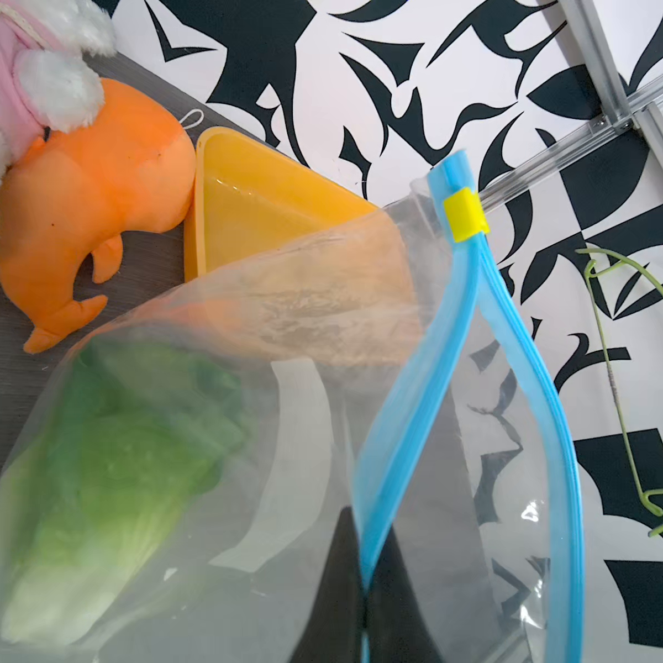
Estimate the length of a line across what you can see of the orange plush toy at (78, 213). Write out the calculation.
Real span ≈ 18.8 cm
Edges: (6, 295), (169, 112)
Span in the image = sqrt((169 - 6)^2 + (295 - 112)^2) = 245 px
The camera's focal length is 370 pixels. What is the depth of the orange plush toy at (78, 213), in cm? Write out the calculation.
Depth = focal length * real span / span in the image = 370 * 18.8 / 245 = 28.4 cm
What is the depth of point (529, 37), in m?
0.516
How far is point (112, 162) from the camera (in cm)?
29.2
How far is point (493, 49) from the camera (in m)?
0.523
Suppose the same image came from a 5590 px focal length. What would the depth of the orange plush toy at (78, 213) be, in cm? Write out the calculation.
Depth = focal length * real span / span in the image = 5590 * 18.8 / 245 = 428.9 cm
